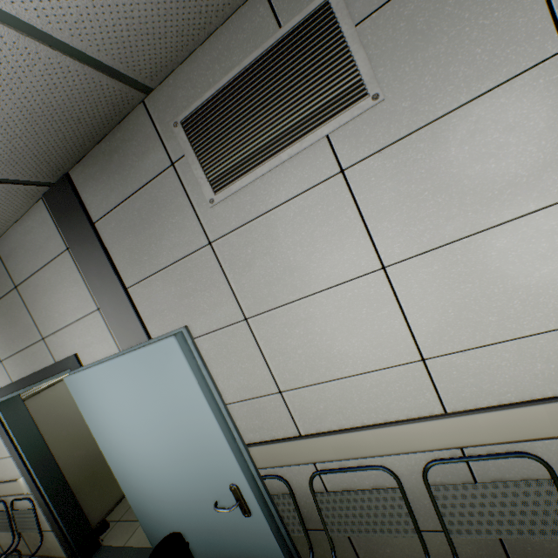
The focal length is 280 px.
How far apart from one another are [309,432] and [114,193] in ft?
6.27

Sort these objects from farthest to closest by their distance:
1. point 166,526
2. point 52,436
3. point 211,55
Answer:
point 52,436
point 166,526
point 211,55

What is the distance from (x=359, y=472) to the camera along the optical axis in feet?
5.28

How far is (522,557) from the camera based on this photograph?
1.39 meters

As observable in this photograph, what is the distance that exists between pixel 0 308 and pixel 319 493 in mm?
3054

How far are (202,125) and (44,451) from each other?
155 inches

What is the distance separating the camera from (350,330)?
144cm

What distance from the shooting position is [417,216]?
1.22 metres

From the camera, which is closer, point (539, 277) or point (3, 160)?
point (539, 277)

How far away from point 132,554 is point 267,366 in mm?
3065

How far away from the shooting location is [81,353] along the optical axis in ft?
7.39

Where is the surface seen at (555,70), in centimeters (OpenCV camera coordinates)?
(96, -73, 97)

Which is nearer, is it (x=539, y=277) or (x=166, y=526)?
(x=539, y=277)

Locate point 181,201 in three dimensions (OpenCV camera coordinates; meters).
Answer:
(-0.56, -0.45, 1.61)

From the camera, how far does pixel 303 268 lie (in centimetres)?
145

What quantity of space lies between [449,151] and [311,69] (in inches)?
26.8

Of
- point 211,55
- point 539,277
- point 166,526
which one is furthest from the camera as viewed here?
point 166,526

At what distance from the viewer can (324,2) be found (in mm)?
1142

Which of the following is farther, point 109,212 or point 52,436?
point 52,436

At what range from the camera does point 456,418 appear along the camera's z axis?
1.31 meters

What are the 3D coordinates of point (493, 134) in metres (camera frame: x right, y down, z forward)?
(0.82, -0.55, 1.07)

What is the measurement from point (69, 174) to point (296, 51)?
5.35 ft

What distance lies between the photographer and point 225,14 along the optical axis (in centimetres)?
125
